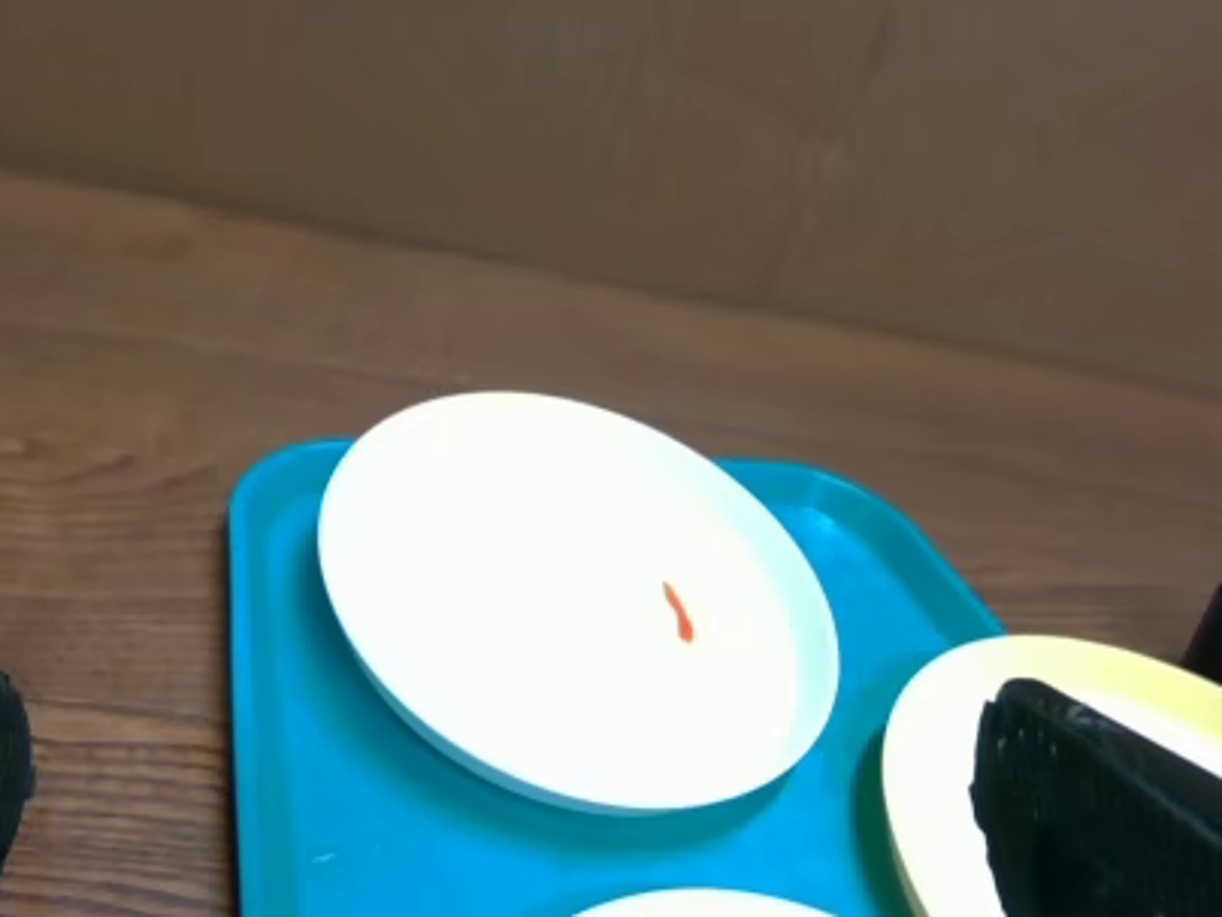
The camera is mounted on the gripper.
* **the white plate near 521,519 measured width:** 17.9cm
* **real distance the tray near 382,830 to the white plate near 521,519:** 13.8cm
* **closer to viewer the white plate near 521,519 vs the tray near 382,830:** the tray
